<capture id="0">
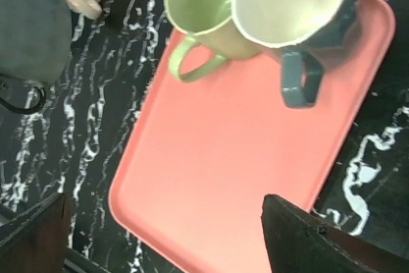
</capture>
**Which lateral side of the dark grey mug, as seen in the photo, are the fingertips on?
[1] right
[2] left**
1

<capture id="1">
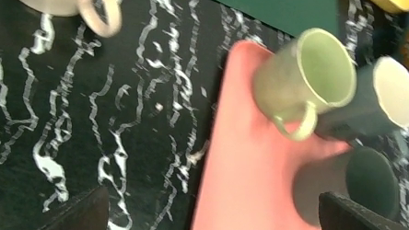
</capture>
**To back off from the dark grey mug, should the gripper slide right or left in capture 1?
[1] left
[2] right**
1

